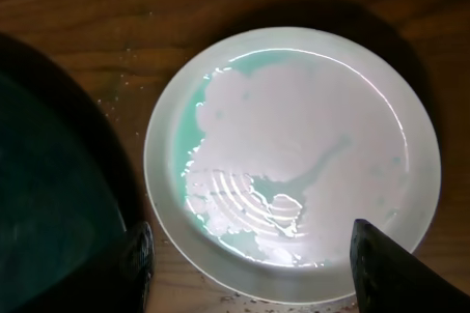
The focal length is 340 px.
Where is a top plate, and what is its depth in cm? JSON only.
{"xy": [292, 146], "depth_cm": 22.8}
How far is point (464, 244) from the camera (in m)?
0.222
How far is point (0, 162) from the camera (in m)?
0.293
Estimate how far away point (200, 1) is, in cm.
23.4
